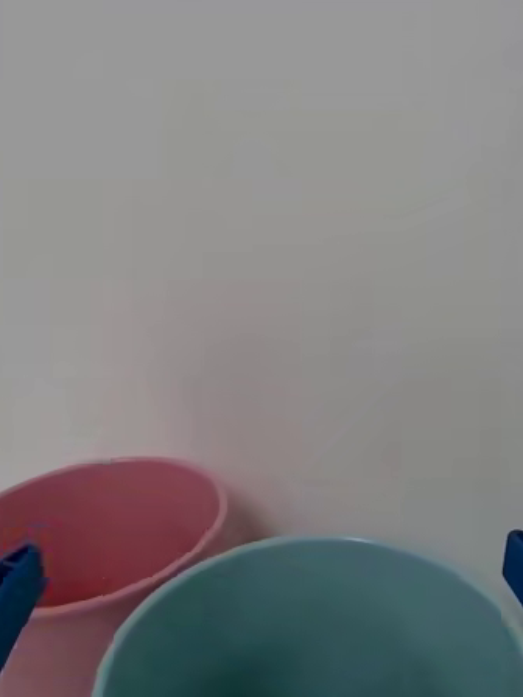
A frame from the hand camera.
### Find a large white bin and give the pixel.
not in view

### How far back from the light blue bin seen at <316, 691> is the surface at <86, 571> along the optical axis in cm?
about 11.9 centimetres

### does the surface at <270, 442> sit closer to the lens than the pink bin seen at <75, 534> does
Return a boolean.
true

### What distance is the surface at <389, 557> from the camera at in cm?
about 28.6 centimetres

